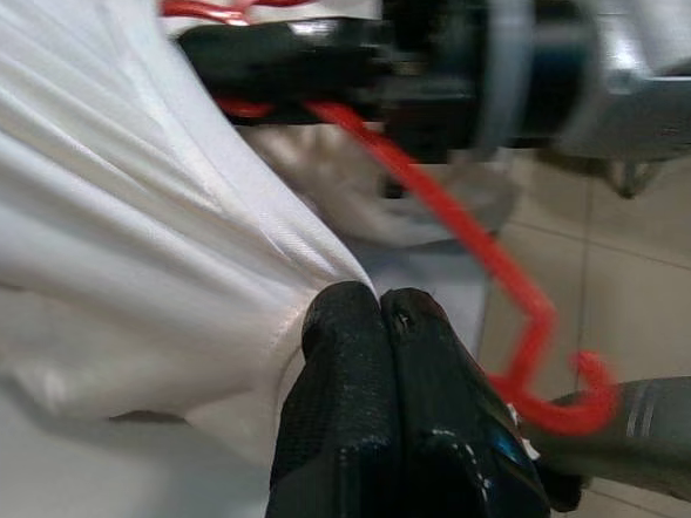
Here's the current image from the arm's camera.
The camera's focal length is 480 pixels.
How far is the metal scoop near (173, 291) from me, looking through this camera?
can't see any metal scoop
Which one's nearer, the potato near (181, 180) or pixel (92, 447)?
potato not found
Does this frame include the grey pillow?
nope
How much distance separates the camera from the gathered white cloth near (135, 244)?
0.112 meters
